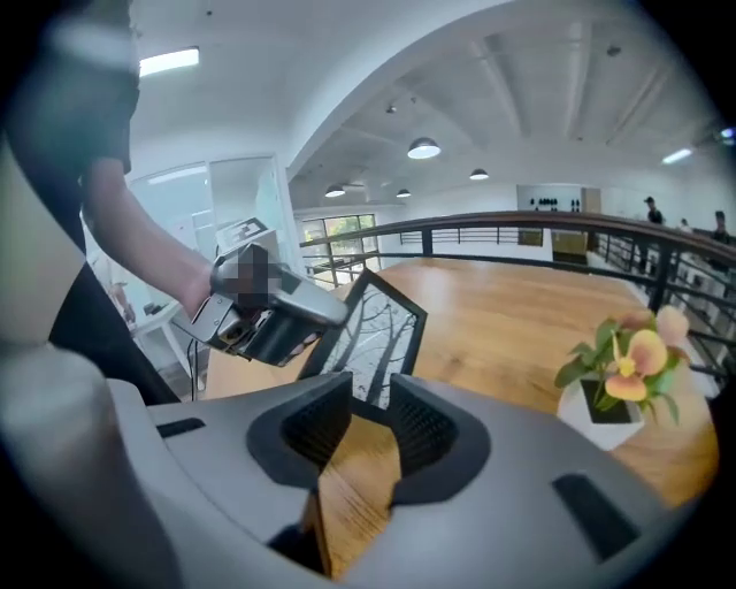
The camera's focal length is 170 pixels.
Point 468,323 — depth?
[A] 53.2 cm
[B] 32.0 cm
B

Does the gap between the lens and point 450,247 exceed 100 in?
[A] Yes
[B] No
A

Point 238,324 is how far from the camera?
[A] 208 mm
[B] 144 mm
B

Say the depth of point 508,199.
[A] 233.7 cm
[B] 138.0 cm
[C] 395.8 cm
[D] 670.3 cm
C

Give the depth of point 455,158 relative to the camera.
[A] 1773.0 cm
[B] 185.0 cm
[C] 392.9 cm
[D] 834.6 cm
C

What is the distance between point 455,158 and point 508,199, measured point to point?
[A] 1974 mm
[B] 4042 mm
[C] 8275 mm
A

